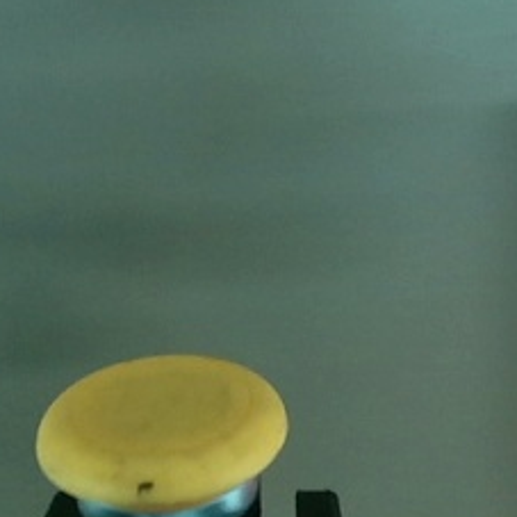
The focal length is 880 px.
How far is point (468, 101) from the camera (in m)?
0.35
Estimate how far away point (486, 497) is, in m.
0.40
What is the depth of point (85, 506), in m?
0.14
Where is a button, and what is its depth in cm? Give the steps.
Pixel: (162, 440)
Opposite edges: (37, 435), (285, 435)
Span in the image = 285 - 37 = 248 px
Physical span ~ 4.0 cm
Distance from the camera = focal length * physical span / span in the image = 880 * 4.0 / 248 = 14.2 cm
